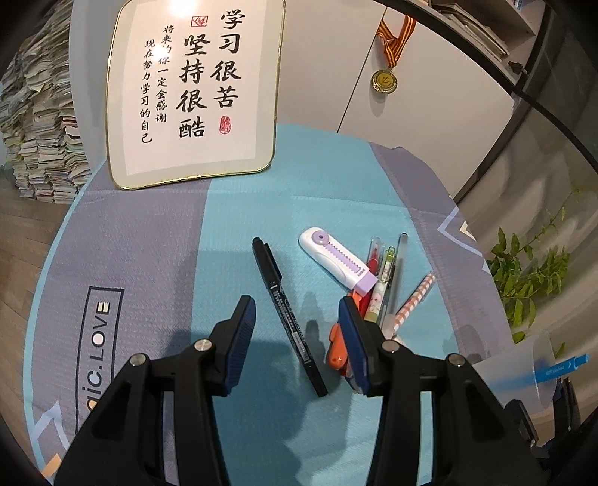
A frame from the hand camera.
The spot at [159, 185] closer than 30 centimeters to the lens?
Yes.
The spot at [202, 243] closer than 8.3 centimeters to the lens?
No.
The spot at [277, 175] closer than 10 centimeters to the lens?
No.
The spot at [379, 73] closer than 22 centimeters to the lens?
No.
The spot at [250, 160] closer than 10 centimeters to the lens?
No.
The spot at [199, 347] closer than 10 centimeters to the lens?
Yes.
